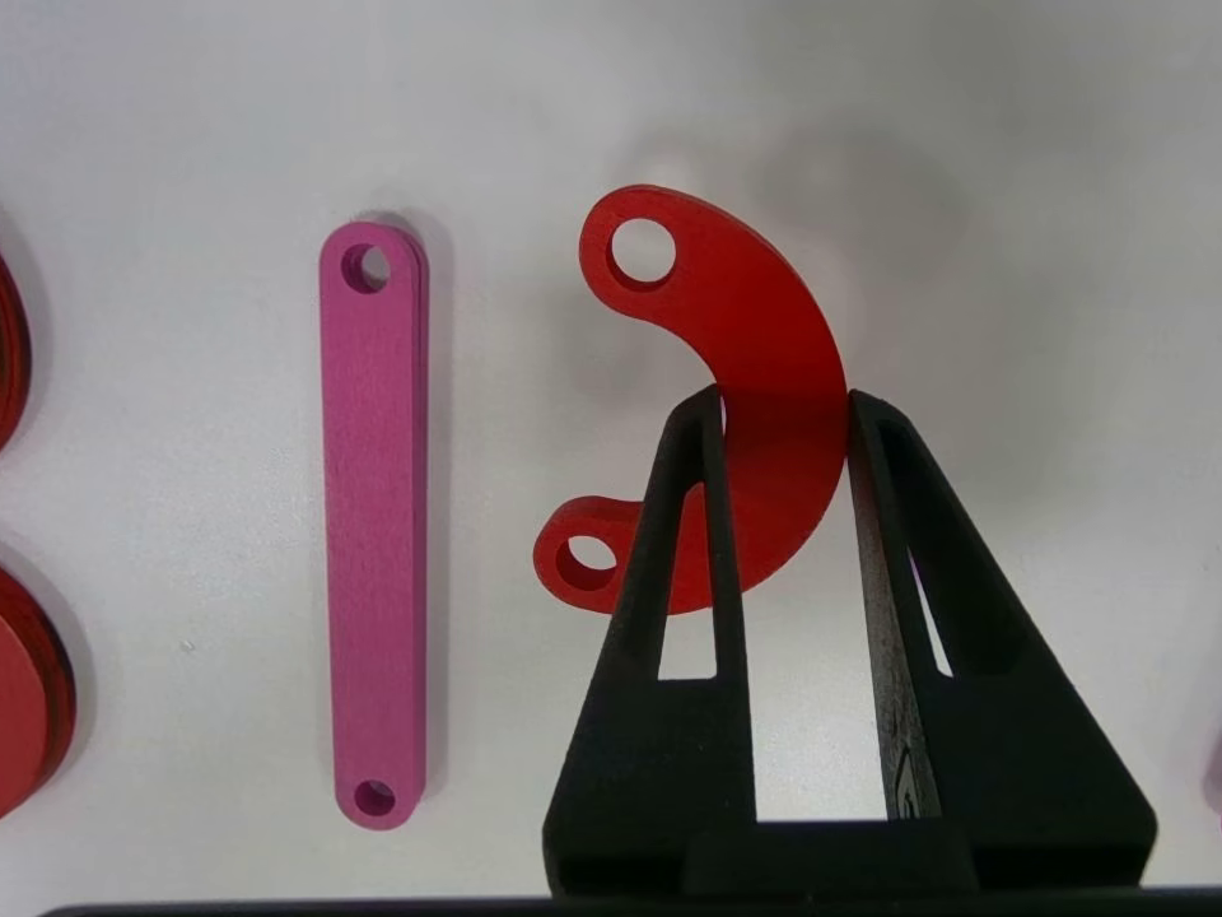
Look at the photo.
To grasp the pink strip seen at (372,329), the gripper must open about 0.02 meters.
From the look of it, the pink strip seen at (372,329) is 0.15 meters from the camera.
